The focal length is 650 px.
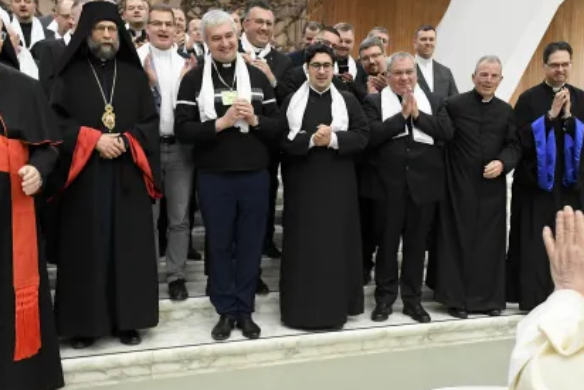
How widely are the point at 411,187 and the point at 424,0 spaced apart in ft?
45.5

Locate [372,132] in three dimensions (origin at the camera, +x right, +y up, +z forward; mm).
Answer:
(574, 444, 4587)

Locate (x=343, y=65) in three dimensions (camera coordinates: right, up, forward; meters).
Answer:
(0.45, 1.10, 5.51)

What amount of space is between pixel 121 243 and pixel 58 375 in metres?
0.82

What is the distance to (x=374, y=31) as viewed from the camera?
19.4 feet

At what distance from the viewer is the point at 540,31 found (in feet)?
30.9

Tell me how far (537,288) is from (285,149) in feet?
7.51

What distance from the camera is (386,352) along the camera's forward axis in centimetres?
439

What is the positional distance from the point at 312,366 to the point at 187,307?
99 centimetres

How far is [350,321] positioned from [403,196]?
3.21 ft

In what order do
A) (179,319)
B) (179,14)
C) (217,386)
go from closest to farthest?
(217,386), (179,319), (179,14)

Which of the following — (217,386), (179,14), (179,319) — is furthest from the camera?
(179,14)

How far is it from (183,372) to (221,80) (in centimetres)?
186

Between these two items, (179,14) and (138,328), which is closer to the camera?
(138,328)

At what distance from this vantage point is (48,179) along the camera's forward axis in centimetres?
371

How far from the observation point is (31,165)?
3.37m

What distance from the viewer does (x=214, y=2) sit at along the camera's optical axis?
11.8m

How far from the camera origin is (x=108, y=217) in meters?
4.00

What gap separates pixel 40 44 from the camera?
546 centimetres

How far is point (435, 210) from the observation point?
487 cm

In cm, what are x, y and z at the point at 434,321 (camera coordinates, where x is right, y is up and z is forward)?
(104, -92, 463)

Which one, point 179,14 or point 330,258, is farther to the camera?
point 179,14
